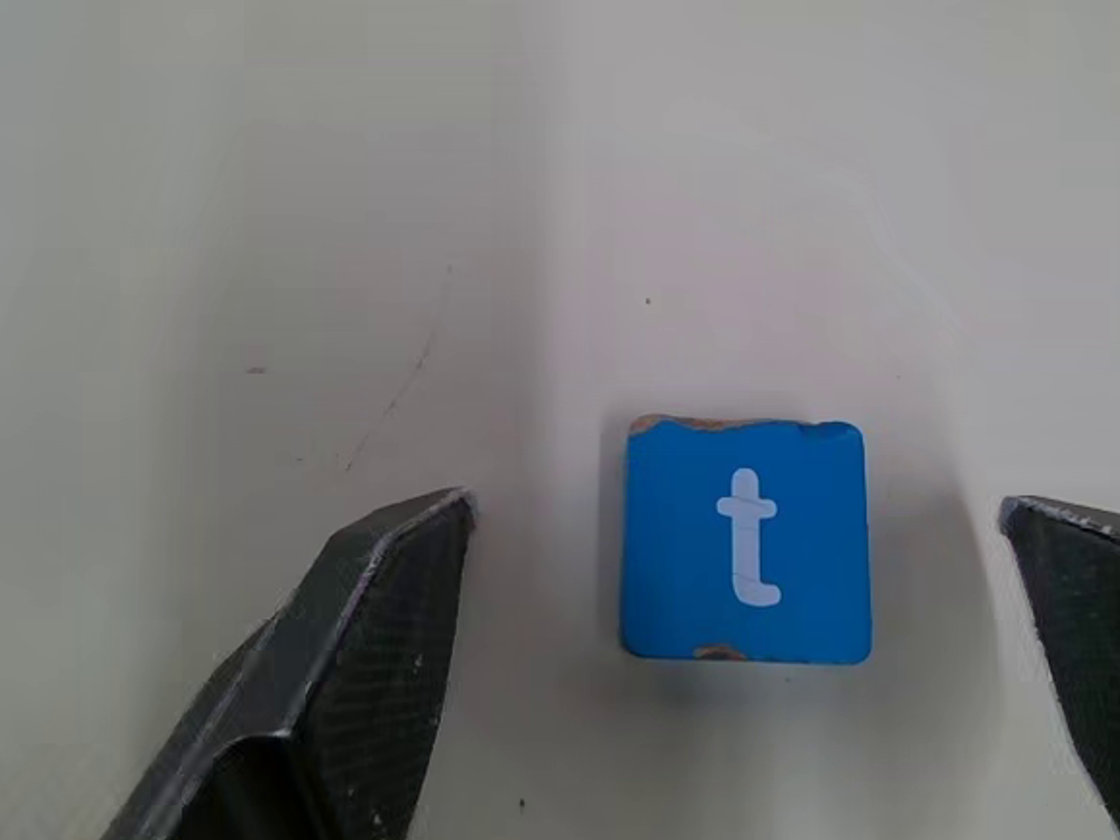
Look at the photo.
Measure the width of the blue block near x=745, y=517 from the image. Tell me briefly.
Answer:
Measured across, the blue block near x=745, y=517 comes to 0.031 m.
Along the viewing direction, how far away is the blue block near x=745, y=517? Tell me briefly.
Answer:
Relative to the camera, the blue block near x=745, y=517 sits at a depth of 0.098 m.
